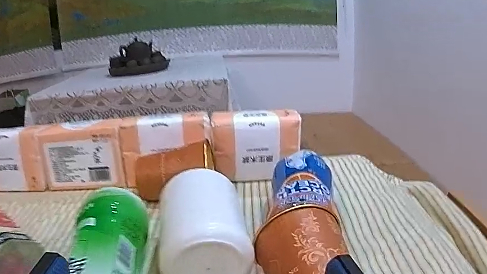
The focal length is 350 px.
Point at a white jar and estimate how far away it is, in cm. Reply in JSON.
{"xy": [203, 241], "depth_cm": 23.7}
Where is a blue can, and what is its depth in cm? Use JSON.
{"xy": [301, 184], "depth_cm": 30.1}
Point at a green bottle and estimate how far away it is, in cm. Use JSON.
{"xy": [110, 249], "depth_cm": 24.4}
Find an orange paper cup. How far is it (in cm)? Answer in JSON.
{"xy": [298, 266], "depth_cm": 21.6}
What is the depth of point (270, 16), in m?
1.654
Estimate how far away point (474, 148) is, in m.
0.783
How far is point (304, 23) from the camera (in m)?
1.654
